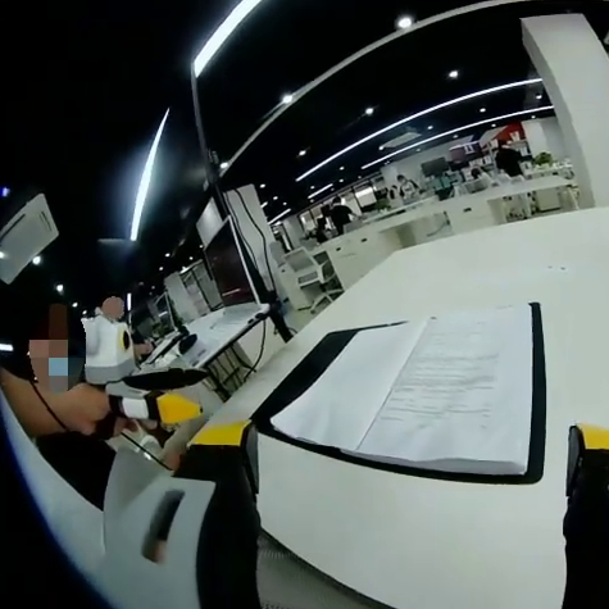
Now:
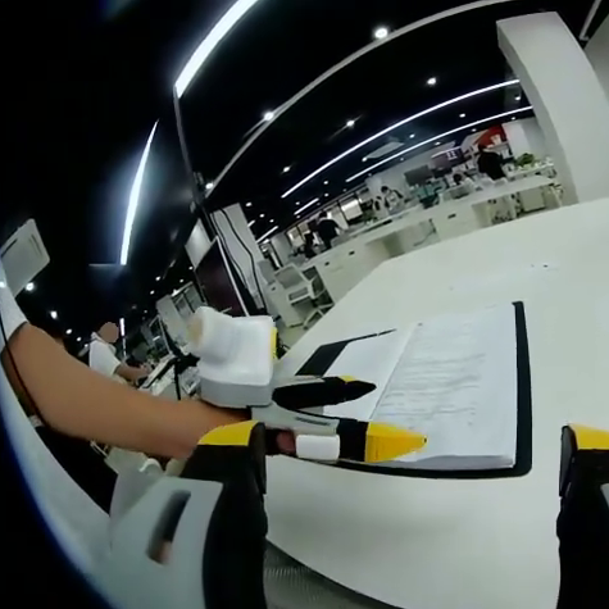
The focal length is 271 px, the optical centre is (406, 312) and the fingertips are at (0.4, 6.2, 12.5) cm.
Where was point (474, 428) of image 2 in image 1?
[487, 431]
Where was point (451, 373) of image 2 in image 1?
[465, 372]
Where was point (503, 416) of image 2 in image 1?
[516, 420]
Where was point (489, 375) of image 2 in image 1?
[503, 376]
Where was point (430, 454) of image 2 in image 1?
[440, 455]
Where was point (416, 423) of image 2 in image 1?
[426, 421]
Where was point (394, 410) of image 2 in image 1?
[404, 406]
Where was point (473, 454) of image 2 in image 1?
[485, 458]
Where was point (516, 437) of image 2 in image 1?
[528, 443]
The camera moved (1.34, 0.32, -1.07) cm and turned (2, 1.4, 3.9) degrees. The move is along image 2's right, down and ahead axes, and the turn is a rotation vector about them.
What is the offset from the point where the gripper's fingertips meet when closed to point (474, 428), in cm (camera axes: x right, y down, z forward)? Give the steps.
Same point in image 1: (487, 431)
Lens distortion: too large to triangulate
Estimated depth ~ 25.1 cm
Right of the camera ~ 6.9 cm
Down from the camera ~ 11.8 cm
From the fingertips = (right, down, depth) - fingertips = (6.9, 11.8, 25.1) - (0.4, 6.2, 12.5) = (6.5, 5.6, 12.6) cm
If I closed now, would that point be between the fingertips? no
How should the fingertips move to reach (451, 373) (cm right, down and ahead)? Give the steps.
Same point in image 1: (465, 372)
Lens distortion: small
Without the rotation = (465, 372) rotated by (-2, -1.4, -3.9) degrees = (463, 378)
Disparity in x = 463 - 451 = 12 px
Pixels from centre = 463 - 406 = 57 px
Depth = (focal length * move right - pixels from centre * move ahead) / disparity = (271 * 1.34 - 57 * (-1.07)) / 12 = (363.14 - (-60.99)) / 12 = 424.13 / 12 = 35.3 cm
Right of the camera ~ 6.0 cm
Down from the camera ~ 8.3 cm
From the fingertips = (right, down, depth) - fingertips = (6.0, 8.3, 35.3) - (0.4, 6.2, 12.5) = (5.6, 2.1, 22.8) cm
If I closed now, would that point be between the fingertips? no
